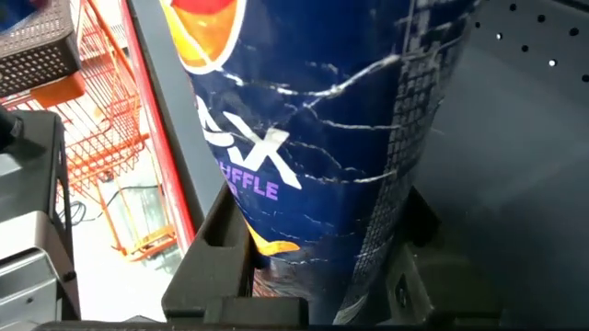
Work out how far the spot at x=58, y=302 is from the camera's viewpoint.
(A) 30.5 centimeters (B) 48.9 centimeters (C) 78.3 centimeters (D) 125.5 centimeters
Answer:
(A) 30.5 centimeters
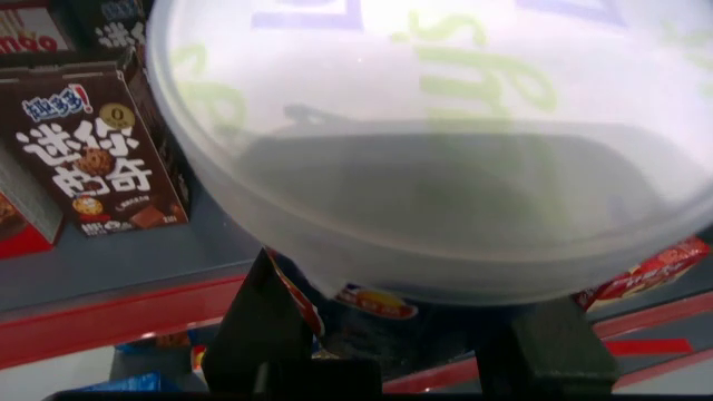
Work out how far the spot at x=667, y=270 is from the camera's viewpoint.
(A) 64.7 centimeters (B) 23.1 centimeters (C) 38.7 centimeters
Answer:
(A) 64.7 centimeters
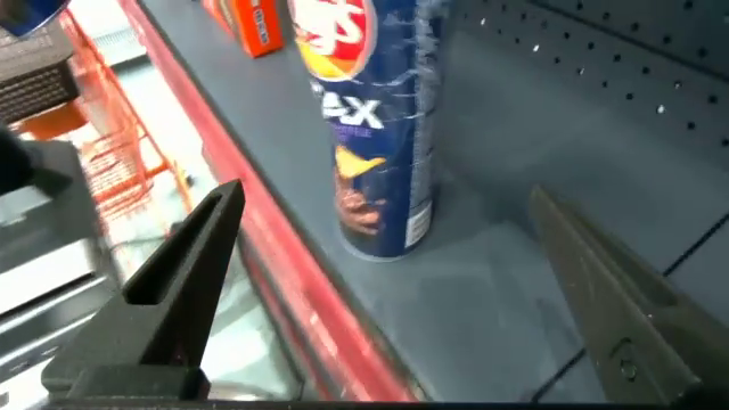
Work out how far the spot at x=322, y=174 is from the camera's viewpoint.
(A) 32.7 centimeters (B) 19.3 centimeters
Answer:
(A) 32.7 centimeters
